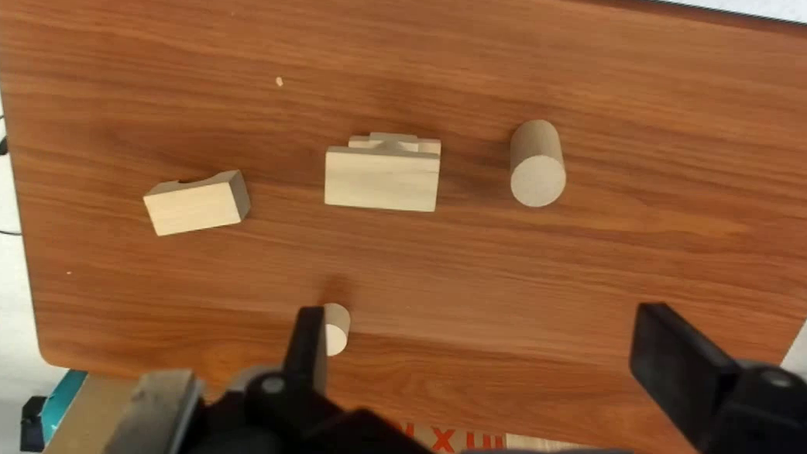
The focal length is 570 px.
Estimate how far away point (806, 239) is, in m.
0.397
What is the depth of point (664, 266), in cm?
41.4
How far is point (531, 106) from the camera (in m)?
0.367
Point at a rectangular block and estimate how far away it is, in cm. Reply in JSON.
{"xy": [202, 204], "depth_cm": 38.4}
